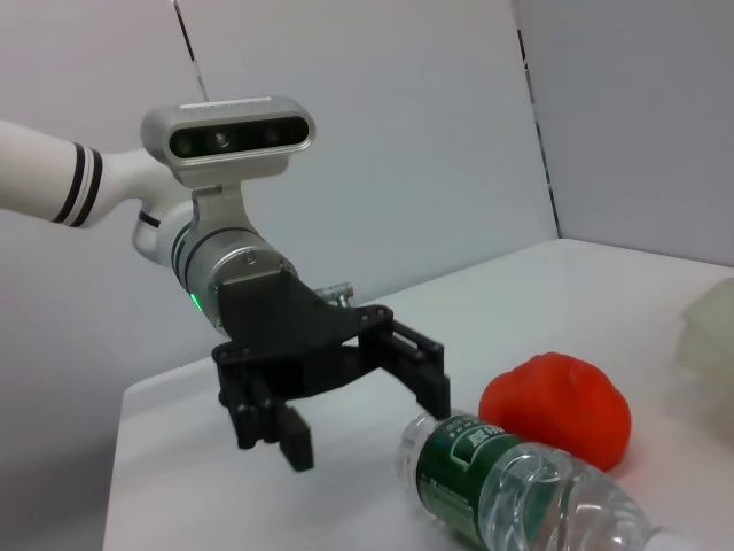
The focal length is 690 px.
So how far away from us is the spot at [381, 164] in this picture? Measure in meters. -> Depth: 0.877 meters.
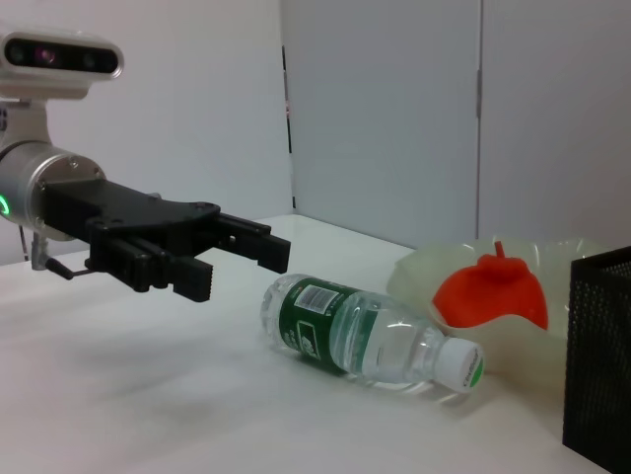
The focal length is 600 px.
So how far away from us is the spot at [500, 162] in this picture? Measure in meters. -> Depth: 0.602 meters.
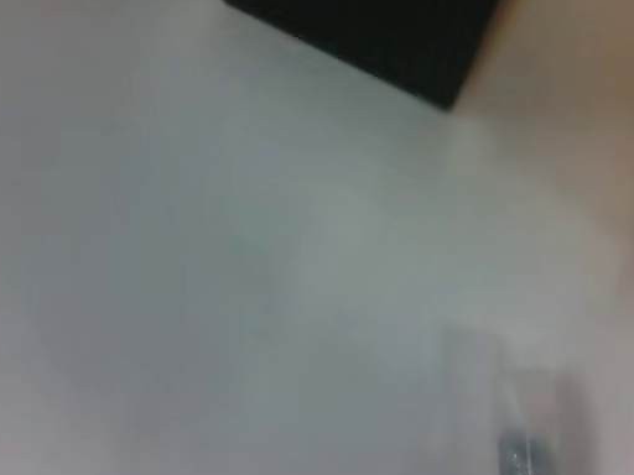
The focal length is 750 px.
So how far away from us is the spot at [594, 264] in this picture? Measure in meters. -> Depth: 0.204 meters.
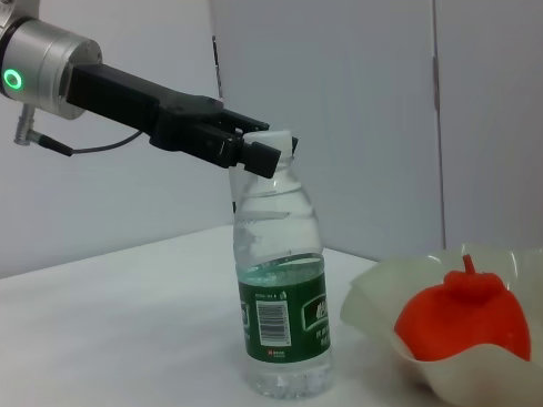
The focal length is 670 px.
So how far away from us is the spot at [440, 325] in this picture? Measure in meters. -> Depth: 0.425 meters.
